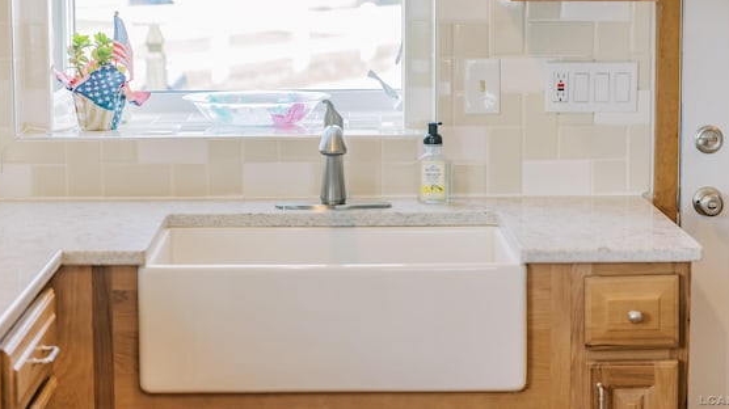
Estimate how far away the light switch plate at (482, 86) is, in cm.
285.9
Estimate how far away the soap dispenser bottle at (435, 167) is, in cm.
277.0
